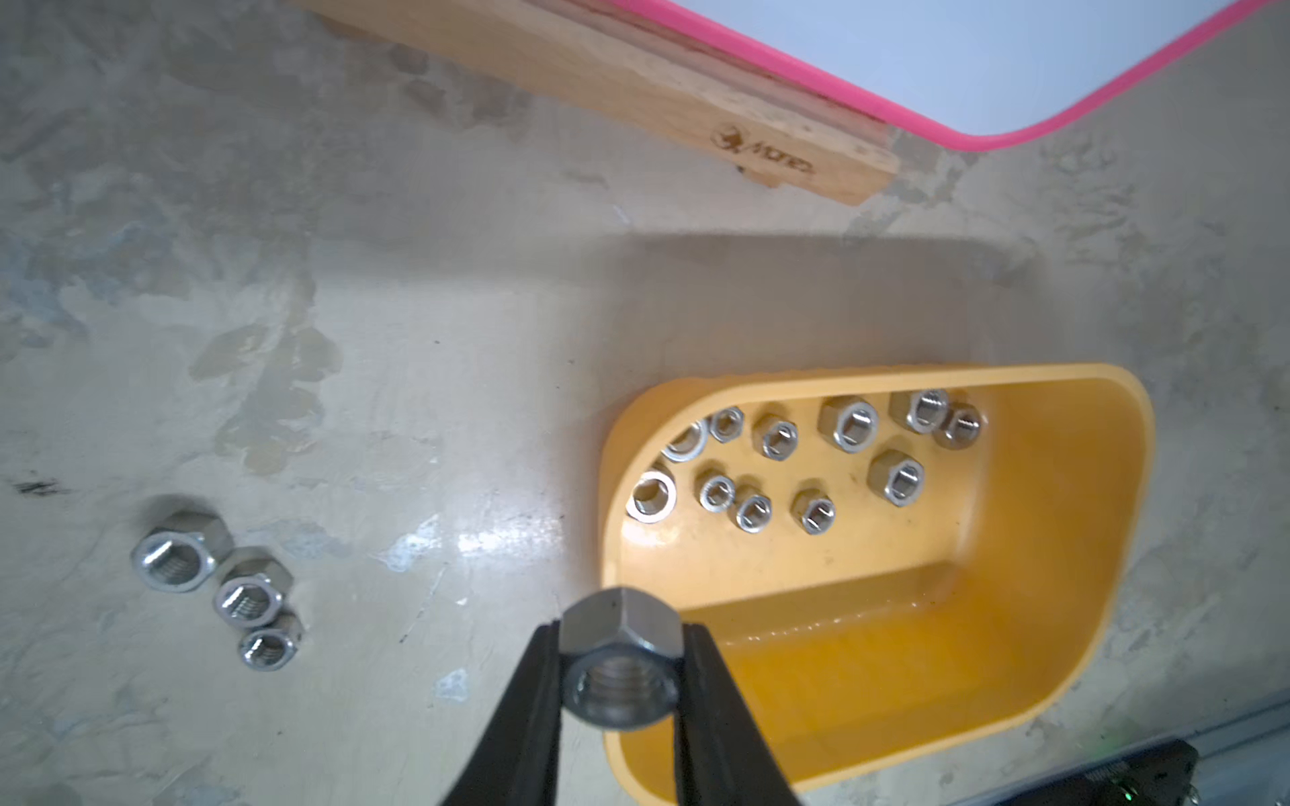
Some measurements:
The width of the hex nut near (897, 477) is 2.9 cm.
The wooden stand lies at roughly 11.5 cm from the camera.
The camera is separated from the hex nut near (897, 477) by 24.0 cm.
